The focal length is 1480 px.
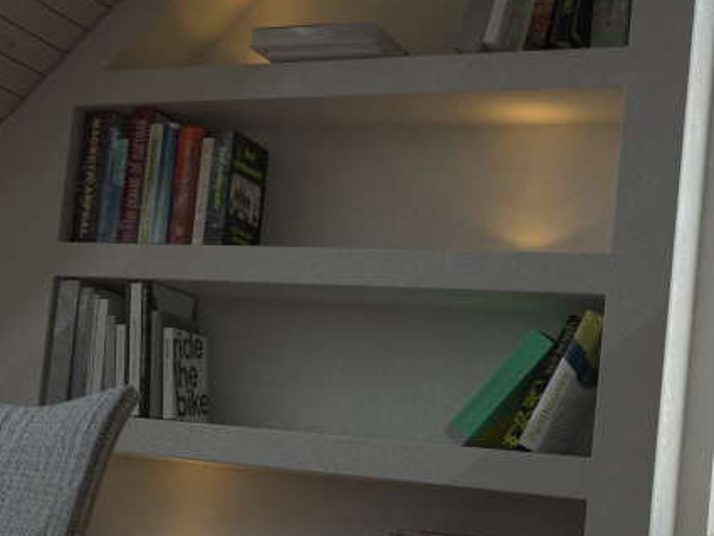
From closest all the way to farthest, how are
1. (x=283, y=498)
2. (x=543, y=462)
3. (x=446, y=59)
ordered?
1. (x=543, y=462)
2. (x=446, y=59)
3. (x=283, y=498)

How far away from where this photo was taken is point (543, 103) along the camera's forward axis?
101 inches

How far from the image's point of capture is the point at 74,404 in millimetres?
1636

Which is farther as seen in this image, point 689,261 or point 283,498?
point 283,498

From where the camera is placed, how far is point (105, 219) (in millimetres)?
2778

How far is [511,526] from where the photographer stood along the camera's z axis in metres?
2.57

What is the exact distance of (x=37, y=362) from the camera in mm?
2745

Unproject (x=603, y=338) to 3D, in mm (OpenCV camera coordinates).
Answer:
(380, 112, 2365)

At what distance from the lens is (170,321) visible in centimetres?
271

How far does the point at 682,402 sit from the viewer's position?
2484mm

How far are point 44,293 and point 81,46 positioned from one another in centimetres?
48

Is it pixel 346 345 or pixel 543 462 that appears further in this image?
pixel 346 345

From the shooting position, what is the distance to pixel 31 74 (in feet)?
9.25

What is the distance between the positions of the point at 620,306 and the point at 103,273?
0.95 metres

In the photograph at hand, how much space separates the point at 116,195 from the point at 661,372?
1.06m

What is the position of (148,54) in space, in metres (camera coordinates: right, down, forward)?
(-0.40, -0.41, 2.87)

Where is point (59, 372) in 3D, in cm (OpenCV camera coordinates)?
(-56, 19, 274)

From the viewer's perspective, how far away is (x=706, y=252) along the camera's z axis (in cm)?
254

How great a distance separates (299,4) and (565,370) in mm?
950

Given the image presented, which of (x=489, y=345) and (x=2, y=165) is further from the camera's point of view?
(x=2, y=165)

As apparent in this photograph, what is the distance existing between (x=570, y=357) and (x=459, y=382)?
0.30 meters

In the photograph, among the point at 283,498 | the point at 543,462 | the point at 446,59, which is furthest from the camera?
the point at 283,498

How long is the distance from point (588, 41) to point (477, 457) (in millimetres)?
724
